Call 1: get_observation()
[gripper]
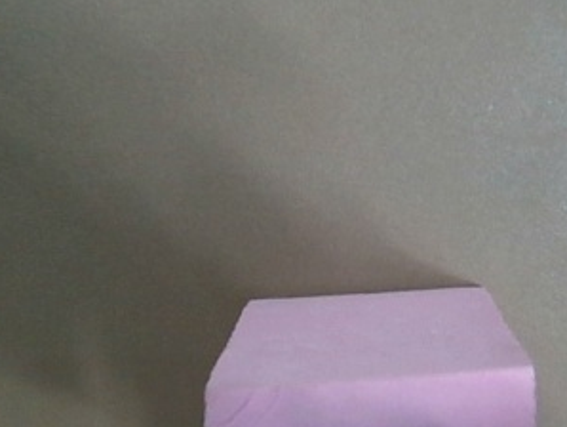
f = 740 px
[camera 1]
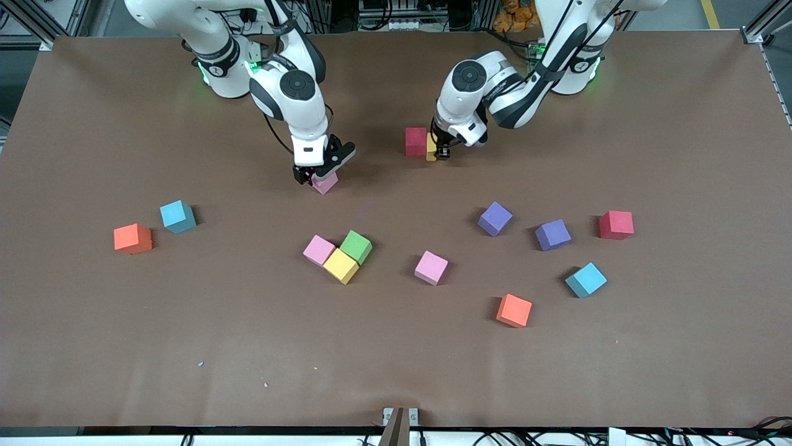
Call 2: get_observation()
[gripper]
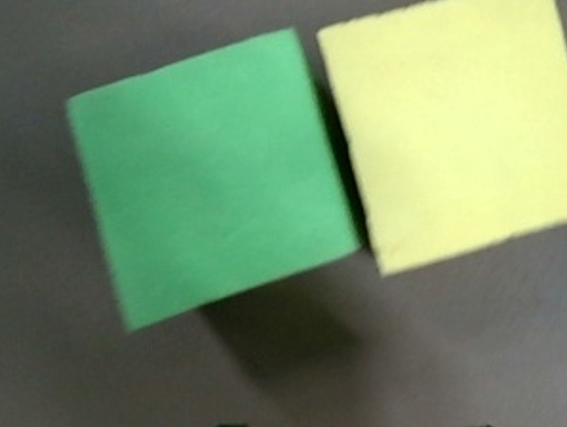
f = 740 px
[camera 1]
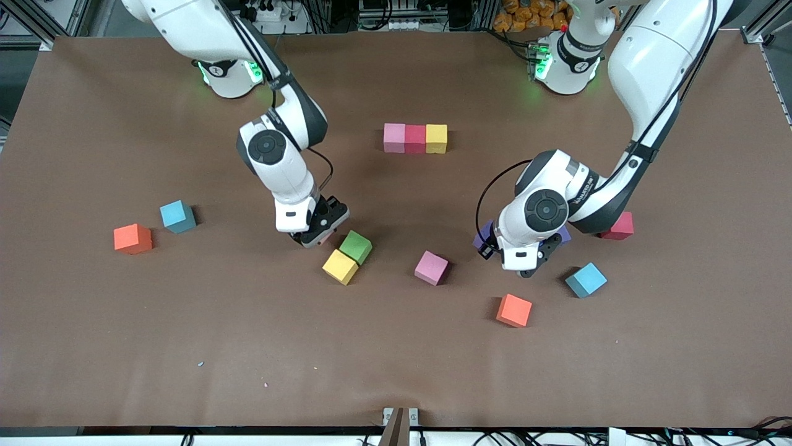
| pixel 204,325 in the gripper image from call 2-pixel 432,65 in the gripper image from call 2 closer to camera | Pixel 432,65 in the gripper image from call 2 |
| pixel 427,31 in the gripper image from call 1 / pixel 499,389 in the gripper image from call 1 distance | 3.6 inches |
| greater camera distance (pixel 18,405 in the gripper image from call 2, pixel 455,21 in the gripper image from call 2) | Pixel 18,405 in the gripper image from call 2 |
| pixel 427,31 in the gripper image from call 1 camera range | 7.0 inches |
